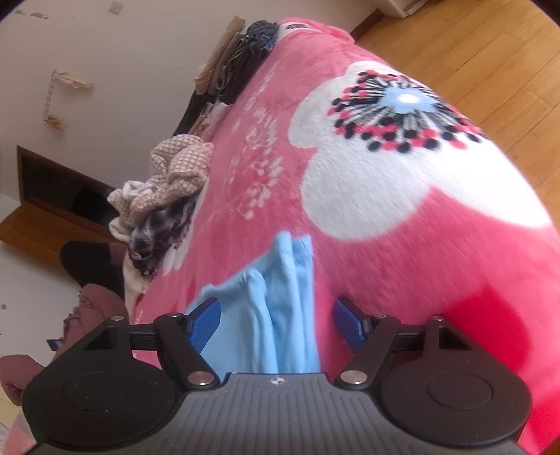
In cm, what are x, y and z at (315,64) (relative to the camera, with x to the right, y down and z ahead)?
(4.9, -23.0, 27.9)

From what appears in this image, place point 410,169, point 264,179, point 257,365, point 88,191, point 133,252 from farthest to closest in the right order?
point 88,191
point 133,252
point 264,179
point 257,365
point 410,169

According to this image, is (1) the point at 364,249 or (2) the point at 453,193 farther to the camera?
(1) the point at 364,249

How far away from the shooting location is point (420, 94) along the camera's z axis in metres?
0.157

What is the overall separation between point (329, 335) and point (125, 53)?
5.620 feet

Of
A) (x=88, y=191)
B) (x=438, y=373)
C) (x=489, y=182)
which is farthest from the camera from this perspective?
(x=88, y=191)

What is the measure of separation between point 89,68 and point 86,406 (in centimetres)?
185.0

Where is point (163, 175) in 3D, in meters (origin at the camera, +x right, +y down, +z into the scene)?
(-0.274, -0.157, 0.565)

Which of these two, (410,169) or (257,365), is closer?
(410,169)

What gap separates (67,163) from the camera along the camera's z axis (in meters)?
1.510

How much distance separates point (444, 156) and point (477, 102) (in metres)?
0.751

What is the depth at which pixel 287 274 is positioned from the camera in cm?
16.7

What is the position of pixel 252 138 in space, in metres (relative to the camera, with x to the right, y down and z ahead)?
(-0.038, -0.153, 0.366)

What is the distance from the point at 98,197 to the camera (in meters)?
2.029

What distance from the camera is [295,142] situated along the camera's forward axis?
248 mm

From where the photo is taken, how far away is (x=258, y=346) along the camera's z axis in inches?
6.36

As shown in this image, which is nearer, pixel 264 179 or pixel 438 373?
pixel 438 373

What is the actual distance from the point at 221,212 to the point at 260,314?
0.237 meters

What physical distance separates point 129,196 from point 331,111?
52.9 cm

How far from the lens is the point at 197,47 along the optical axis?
43.49 inches

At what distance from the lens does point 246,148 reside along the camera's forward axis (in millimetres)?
369

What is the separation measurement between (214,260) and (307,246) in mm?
194

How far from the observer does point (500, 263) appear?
8.2 cm
